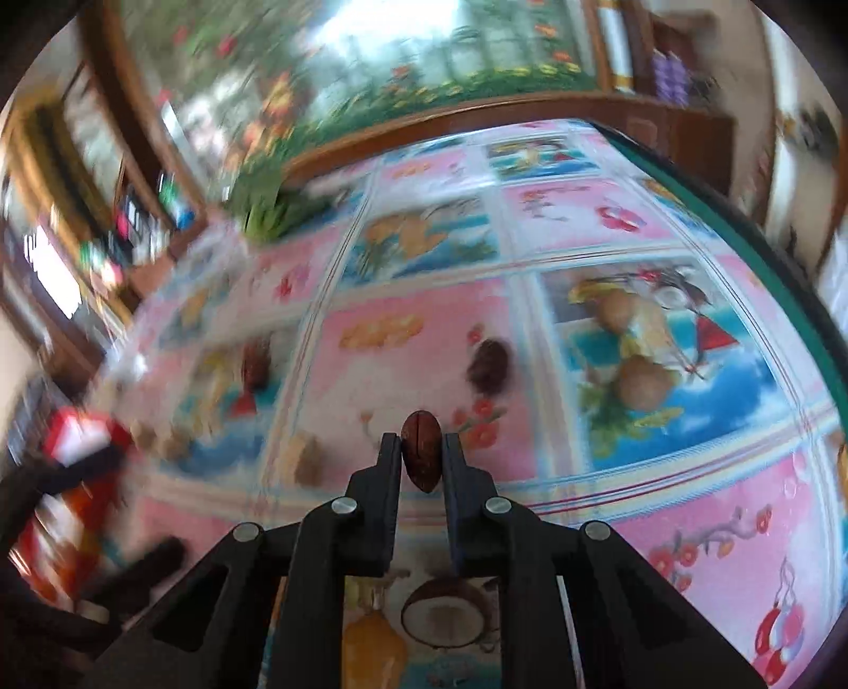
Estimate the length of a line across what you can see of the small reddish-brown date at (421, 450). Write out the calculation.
True span ≈ 3.3 cm
Endpoints: (419, 410), (425, 492)
Apparent span = √((425 - 419)² + (492 - 410)²) = 82 px
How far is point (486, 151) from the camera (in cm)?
36.9
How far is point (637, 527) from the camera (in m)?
0.093
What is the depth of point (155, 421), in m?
0.224
